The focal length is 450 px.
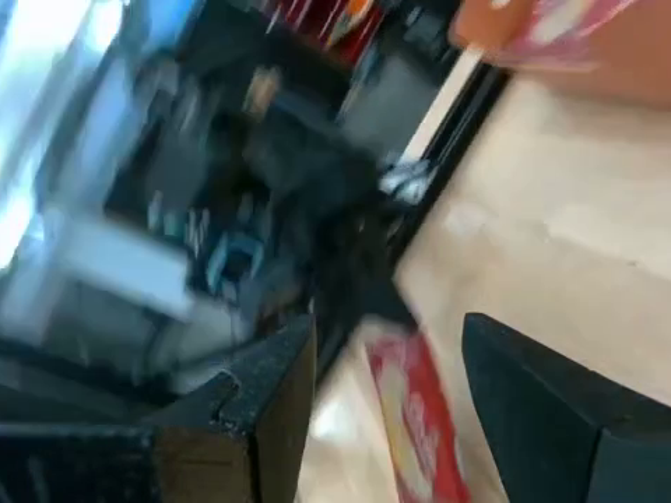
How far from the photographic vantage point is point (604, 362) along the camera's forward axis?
0.983 feet

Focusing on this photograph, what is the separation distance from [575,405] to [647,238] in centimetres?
31.3

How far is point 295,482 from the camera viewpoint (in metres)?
0.084

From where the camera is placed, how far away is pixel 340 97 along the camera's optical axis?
3.882m

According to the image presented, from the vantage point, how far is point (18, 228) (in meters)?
3.807

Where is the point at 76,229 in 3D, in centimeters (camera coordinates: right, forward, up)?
(-223.4, 392.3, 18.6)

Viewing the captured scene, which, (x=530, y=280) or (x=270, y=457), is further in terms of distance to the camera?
(x=530, y=280)

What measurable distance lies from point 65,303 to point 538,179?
4.587 m

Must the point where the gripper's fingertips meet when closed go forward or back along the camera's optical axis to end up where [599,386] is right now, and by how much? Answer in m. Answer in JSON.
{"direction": "back", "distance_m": 0.042}

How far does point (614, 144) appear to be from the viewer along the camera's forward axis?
0.374 m

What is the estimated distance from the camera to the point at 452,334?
448 mm

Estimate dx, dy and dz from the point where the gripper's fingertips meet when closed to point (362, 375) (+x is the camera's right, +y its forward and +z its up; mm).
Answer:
(21, 450, -134)

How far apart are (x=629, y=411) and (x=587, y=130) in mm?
418

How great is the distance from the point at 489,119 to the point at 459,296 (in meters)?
0.246

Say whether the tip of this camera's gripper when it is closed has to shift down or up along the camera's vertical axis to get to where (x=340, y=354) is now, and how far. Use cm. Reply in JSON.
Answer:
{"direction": "down", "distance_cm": 12.4}

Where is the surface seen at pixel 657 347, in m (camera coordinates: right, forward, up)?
(0.200, 0.274, -0.059)

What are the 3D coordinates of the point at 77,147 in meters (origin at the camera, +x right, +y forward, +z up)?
(-2.096, 3.701, 0.847)

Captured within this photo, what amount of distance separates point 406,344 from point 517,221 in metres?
0.183

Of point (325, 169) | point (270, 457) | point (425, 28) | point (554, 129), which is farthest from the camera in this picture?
point (425, 28)

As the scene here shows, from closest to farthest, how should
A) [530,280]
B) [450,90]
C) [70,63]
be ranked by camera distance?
[530,280] < [450,90] < [70,63]

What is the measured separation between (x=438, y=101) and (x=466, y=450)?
0.545 m

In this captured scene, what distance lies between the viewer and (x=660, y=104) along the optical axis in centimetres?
33.4

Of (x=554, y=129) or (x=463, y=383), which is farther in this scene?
(x=554, y=129)

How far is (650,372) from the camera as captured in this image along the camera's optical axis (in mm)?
271

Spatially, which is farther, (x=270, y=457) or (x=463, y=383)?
(x=463, y=383)

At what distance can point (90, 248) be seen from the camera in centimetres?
400.2

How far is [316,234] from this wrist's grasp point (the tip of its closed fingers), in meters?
0.233
